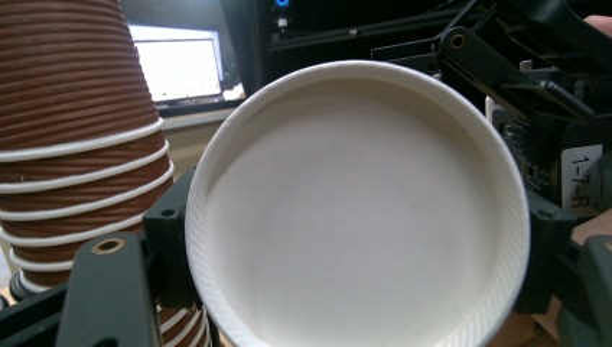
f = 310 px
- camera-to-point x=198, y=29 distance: 6.6 ft
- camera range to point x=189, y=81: 6.6 ft
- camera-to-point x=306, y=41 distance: 4.4 ft
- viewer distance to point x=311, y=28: 4.6 ft
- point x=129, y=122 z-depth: 0.5 ft
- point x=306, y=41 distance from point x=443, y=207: 4.6 ft
